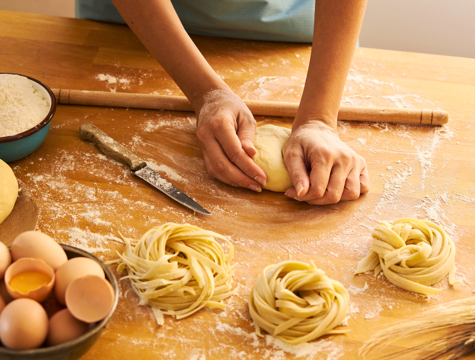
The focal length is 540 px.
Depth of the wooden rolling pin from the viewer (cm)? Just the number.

83.7

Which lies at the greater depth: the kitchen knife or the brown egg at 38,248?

kitchen knife

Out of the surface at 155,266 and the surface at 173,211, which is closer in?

surface at 155,266

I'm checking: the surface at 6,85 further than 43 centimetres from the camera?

Yes

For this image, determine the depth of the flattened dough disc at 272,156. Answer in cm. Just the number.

73.1

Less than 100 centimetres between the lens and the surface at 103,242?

Yes

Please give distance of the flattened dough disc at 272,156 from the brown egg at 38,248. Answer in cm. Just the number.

33.8

